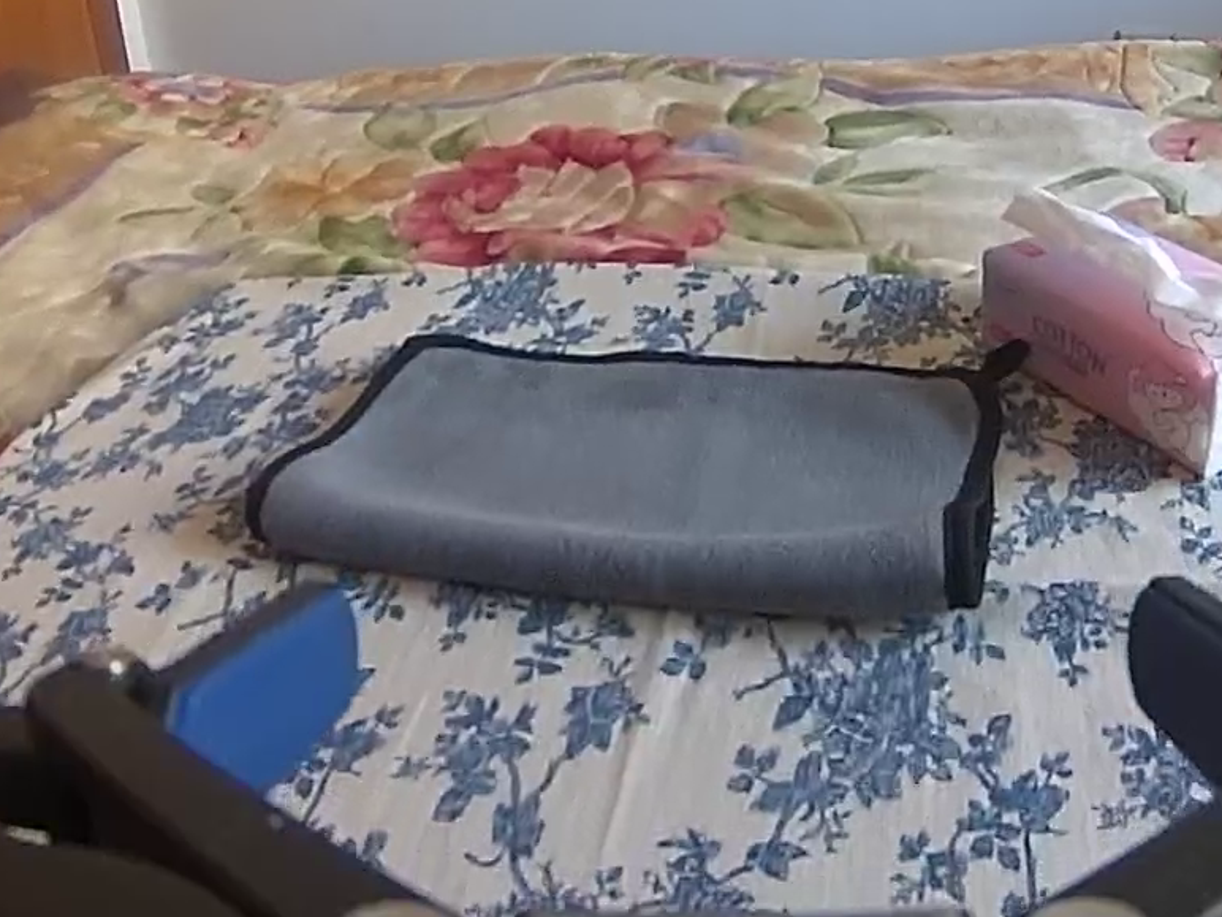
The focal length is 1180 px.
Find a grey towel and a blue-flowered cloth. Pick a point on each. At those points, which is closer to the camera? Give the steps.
Grey towel: pixel (605, 479), depth ≈ 49.7 cm
Blue-flowered cloth: pixel (526, 751), depth ≈ 36.7 cm
Comparison: 36.7 < 49.7
Closer: blue-flowered cloth
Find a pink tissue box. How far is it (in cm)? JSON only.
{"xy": [1195, 385], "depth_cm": 47.0}
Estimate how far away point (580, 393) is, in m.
0.564
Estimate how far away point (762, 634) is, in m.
0.416
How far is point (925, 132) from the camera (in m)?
0.941
